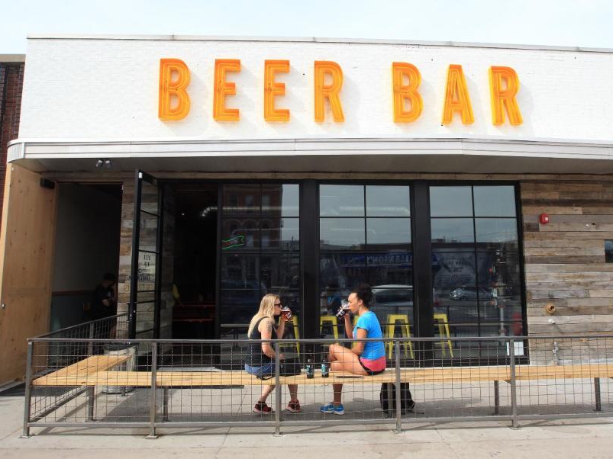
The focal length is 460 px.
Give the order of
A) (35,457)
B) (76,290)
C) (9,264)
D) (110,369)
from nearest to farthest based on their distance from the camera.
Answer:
(35,457), (110,369), (9,264), (76,290)

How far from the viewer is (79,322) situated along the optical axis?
9.97 m

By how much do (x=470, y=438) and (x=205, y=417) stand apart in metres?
3.07

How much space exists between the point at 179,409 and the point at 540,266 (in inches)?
252

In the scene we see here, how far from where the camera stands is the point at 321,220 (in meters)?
8.08

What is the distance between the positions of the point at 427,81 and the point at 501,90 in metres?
1.29

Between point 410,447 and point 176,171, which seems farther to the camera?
point 176,171

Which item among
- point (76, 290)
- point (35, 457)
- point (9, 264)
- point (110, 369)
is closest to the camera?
point (35, 457)

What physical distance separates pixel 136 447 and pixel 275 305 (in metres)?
2.08

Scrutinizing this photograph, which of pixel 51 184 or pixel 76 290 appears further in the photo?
pixel 76 290

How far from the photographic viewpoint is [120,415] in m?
5.70

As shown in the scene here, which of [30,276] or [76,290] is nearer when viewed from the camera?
[30,276]

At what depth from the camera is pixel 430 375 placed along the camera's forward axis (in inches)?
203

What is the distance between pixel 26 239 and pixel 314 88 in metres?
5.40

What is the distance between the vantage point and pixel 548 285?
7994mm

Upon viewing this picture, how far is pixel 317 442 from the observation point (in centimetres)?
469

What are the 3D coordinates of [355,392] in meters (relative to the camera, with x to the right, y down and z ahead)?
(0.71, 2.35, 6.58)

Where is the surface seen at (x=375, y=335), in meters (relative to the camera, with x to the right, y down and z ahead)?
(0.83, 1.26, 5.44)

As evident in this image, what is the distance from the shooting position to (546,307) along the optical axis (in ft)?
26.1

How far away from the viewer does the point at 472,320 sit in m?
8.00

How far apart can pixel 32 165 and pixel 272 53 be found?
173 inches

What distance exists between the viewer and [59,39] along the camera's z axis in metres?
7.99

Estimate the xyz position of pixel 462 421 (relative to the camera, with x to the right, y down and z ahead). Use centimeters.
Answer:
(177, 218, 512)
